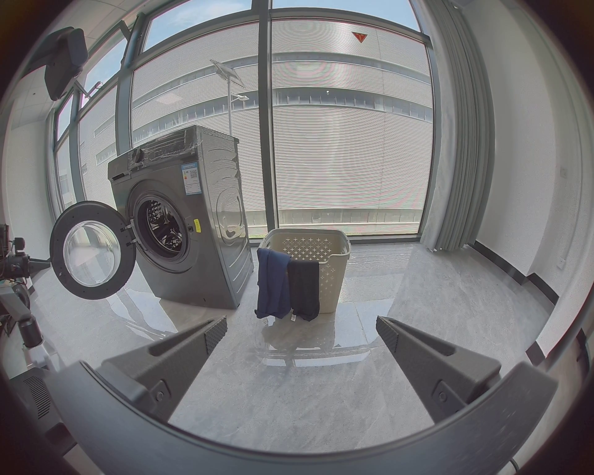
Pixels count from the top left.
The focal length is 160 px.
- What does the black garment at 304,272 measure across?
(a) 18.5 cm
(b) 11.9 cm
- b
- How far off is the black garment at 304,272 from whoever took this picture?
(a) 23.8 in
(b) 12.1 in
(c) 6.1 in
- a
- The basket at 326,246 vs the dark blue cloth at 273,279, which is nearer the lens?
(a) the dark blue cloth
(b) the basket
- a
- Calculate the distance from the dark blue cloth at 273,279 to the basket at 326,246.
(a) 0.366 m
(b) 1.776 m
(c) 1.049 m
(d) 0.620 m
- a
